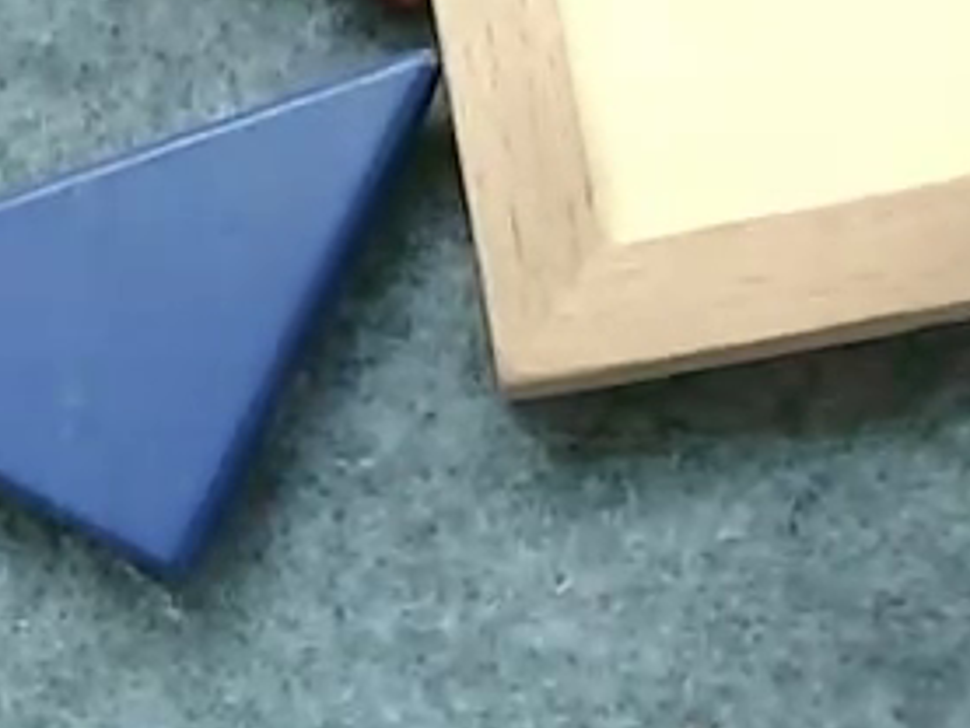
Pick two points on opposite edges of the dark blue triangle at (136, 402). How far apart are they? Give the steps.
Real span ≈ 3.3 cm
Edges: (59, 180), (192, 560)
Span in the image = √((192 - 59)² + (560 - 180)²) = 403 px
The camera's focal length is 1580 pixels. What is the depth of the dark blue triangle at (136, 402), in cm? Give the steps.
Distance from the camera = focal length × real span / span in the image = 1580 × 3.3 / 403 = 12.9 cm
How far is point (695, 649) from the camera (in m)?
0.132
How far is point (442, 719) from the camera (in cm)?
13.4
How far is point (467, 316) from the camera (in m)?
0.135
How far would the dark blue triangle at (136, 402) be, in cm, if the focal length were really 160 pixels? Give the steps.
Distance from the camera = focal length × real span / span in the image = 160 × 3.3 / 403 = 1.3 cm
